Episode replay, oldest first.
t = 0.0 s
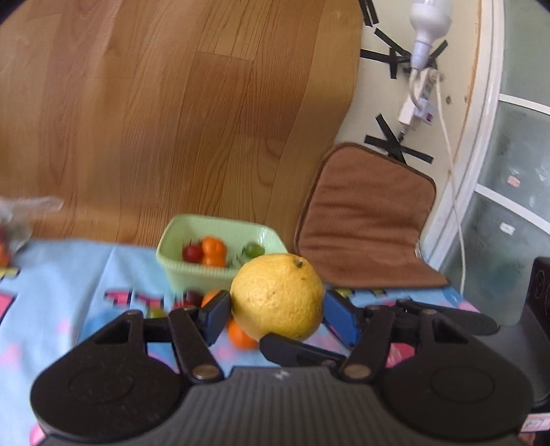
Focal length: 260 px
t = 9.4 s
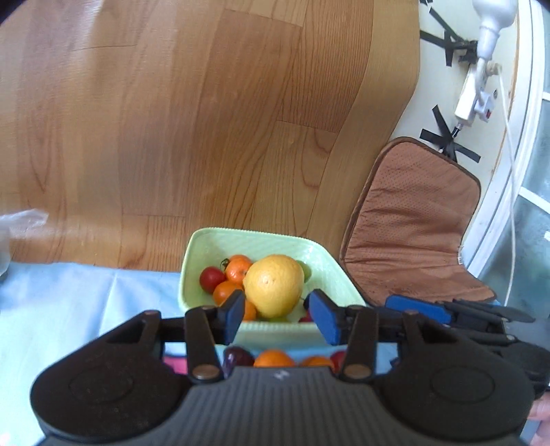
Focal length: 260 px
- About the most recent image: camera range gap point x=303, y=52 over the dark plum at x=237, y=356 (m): 0.052
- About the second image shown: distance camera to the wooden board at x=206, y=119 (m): 0.253
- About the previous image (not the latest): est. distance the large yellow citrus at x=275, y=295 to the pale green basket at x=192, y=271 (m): 0.162
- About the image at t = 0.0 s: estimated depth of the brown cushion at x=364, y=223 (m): 0.538
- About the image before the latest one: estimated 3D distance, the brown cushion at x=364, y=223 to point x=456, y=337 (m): 0.488
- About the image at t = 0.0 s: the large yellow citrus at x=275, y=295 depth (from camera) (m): 0.134
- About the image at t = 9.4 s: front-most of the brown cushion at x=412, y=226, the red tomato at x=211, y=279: red tomato
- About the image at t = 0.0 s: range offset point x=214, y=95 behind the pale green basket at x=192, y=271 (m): 0.061
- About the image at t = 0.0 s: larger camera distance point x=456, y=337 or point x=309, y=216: point x=309, y=216
